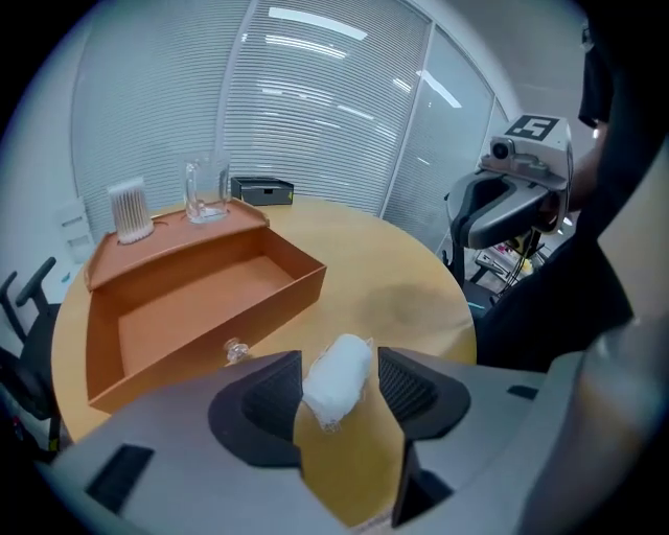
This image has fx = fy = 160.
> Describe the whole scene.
A gripper with dark, ridged fingers reaches over a light wooden table, with a white wrapped item between its fingers. An open orange-brown box, a clear glass mug, a white ribbed object and a small dark box are also on the table. Behind it are windows with closed blinds, and a person in dark clothes stands on the right near another device with a camera.
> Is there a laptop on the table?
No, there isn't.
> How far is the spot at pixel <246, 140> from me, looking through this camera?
Roughly 592mm.
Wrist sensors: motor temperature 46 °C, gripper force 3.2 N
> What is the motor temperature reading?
46 °C
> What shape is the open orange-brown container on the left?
Rectangular box
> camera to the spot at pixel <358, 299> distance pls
That's 228mm.
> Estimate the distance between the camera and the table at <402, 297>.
That's 251mm.
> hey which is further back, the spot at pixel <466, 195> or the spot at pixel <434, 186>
The spot at pixel <434, 186>, by depth.
